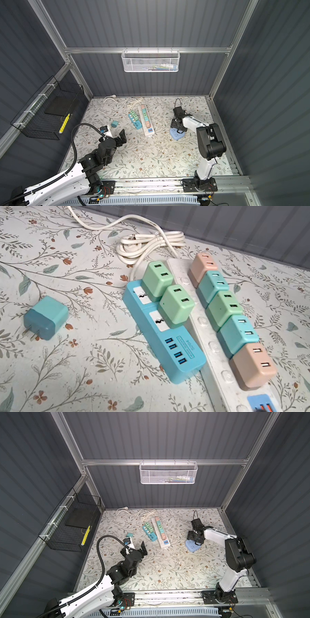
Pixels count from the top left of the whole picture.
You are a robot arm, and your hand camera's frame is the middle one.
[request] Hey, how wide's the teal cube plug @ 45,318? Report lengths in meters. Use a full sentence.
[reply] The width across the teal cube plug @ 45,318 works out to 0.045 m.
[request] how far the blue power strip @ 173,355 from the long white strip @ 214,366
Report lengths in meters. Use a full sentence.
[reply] The distance of the blue power strip @ 173,355 from the long white strip @ 214,366 is about 0.058 m.
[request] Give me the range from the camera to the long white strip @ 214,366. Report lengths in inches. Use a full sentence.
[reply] In camera coordinates, the long white strip @ 214,366 has a depth of 12.7 in.
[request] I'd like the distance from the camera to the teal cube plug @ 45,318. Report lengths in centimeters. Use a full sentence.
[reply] From the lens, the teal cube plug @ 45,318 is about 31.4 cm away.
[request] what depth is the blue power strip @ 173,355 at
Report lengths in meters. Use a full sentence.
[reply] The blue power strip @ 173,355 is at a depth of 0.317 m.
